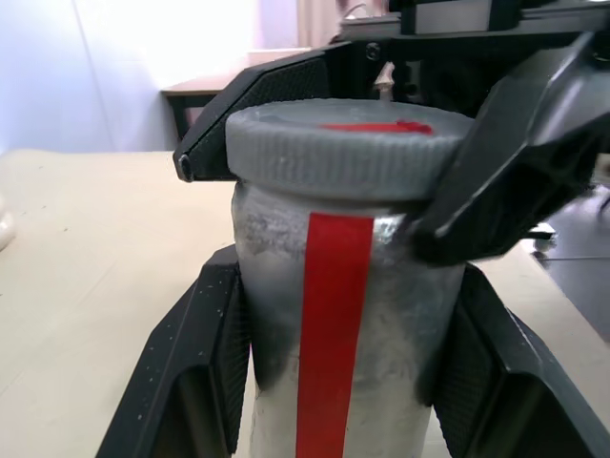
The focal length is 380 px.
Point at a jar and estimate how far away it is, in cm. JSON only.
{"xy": [334, 315], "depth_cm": 6.1}
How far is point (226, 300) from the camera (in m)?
0.069
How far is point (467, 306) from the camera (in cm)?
6.8
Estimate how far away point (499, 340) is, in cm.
6.1
